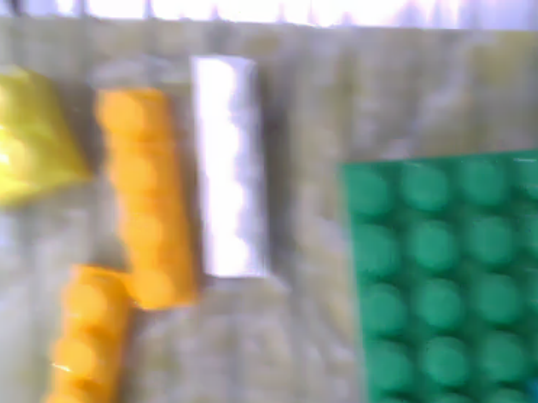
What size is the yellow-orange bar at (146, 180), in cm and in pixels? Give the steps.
Real span ≈ 12.5 cm
Edges: (129, 89), (171, 307)
Apparent span = sqrt((171 - 129)^2 + (307 - 89)^2) = 222 px
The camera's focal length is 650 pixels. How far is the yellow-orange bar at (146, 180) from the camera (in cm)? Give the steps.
Depth = focal length * real span / apparent span = 650 * 12.5 / 222 = 36.6 cm
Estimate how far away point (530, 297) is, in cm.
36.1
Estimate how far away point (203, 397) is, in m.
0.416
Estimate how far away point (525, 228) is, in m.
0.357
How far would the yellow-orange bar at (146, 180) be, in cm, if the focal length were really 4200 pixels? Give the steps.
Depth = focal length * real span / apparent span = 4200 * 12.5 / 222 = 236.5 cm
